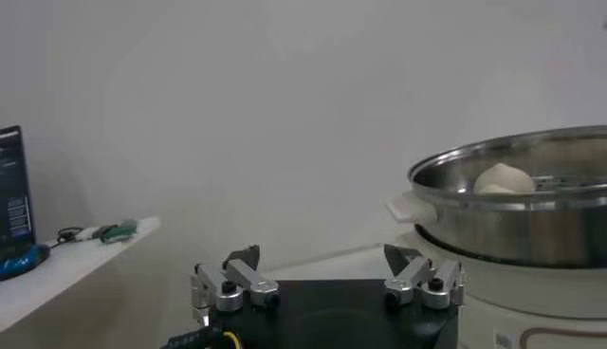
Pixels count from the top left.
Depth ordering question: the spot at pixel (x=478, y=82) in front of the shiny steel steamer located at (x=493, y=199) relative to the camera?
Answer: no
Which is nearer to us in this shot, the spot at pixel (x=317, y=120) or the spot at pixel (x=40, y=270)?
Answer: the spot at pixel (x=40, y=270)
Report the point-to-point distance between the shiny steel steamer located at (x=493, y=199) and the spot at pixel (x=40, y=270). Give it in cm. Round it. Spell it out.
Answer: sixty centimetres
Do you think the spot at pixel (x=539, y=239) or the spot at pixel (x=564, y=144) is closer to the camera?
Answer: the spot at pixel (x=539, y=239)
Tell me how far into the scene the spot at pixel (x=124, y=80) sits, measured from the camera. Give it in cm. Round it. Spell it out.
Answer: sixty-seven centimetres
